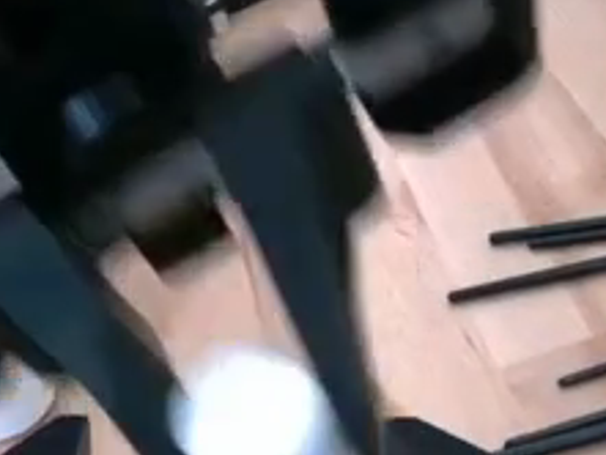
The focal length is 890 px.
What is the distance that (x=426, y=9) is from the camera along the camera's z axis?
0.198 meters

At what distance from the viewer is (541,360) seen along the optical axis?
384 mm

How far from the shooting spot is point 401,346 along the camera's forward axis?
0.409 m

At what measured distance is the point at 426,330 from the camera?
0.411m

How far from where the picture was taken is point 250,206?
0.576 feet

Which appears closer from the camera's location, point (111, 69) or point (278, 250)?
point (278, 250)

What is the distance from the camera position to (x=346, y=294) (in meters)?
0.172

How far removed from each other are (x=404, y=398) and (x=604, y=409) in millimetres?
78

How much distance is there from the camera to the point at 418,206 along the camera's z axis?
1.527 ft

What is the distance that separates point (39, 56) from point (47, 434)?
0.113 meters

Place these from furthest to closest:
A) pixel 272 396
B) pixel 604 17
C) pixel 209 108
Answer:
pixel 604 17, pixel 209 108, pixel 272 396

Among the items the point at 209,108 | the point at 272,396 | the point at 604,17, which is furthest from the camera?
the point at 604,17

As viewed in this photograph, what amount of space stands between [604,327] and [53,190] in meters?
0.267

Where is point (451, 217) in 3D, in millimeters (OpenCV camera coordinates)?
(70, -4, 453)

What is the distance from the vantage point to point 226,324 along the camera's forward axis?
0.448 metres

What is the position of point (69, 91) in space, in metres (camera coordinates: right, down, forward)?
(-0.051, -0.030, 0.192)

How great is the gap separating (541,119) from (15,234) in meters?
0.358

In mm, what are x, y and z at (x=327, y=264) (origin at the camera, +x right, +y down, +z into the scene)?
(4, 7, 171)

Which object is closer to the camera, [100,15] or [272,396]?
[272,396]

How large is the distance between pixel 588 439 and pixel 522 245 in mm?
106

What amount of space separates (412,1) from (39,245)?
0.093 meters

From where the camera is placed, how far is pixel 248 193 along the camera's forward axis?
176 mm
